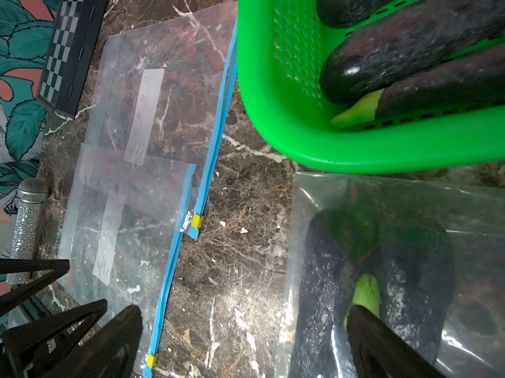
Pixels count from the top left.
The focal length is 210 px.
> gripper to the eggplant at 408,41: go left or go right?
Right.
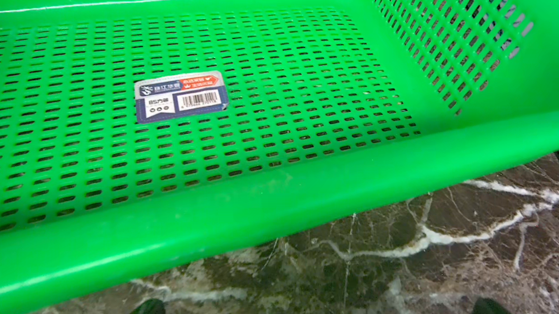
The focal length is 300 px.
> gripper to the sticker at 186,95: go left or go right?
Left.
